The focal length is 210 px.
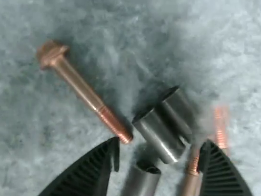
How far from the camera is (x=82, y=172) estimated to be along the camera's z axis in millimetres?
96

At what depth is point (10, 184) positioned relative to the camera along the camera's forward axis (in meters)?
0.130

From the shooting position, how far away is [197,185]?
13.7cm

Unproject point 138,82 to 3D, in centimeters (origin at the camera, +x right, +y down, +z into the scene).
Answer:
(0.5, -1.0, 13.5)

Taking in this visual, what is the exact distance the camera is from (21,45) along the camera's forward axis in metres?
0.127

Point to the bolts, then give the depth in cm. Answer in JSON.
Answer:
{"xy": [80, 91], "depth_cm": 12.6}

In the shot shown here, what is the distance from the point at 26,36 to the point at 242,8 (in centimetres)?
13.6

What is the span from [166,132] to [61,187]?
0.212 ft

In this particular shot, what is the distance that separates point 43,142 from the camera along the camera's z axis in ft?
0.430

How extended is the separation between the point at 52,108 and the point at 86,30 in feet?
0.166

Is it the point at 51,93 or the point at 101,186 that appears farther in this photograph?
the point at 51,93

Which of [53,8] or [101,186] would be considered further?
[53,8]

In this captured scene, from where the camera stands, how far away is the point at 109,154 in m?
0.109

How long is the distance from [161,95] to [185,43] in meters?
0.036

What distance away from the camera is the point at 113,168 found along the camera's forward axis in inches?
4.49

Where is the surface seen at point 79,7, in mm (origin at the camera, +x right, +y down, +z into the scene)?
(-30, -53, 130)

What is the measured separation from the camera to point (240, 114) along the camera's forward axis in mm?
143
